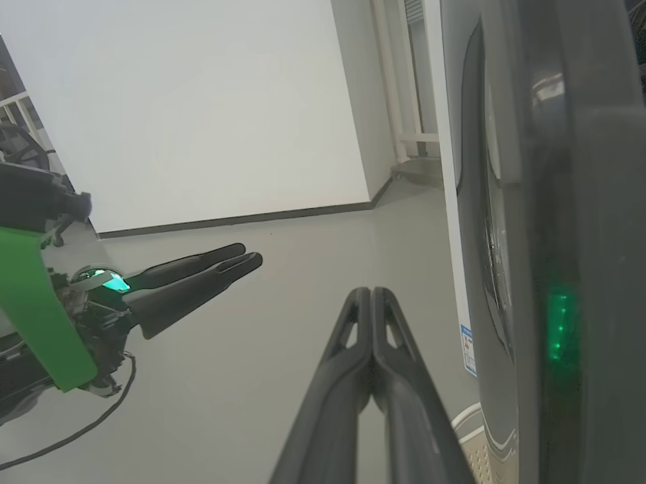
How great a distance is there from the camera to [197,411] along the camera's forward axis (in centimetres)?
87.3

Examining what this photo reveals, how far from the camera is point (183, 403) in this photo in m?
0.899

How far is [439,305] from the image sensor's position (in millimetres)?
1057

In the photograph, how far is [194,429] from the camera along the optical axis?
0.820 m

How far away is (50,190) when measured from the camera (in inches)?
10.27

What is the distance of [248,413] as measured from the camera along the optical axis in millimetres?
823

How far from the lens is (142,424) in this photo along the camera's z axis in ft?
2.831

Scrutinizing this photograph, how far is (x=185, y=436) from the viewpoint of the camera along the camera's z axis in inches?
31.63
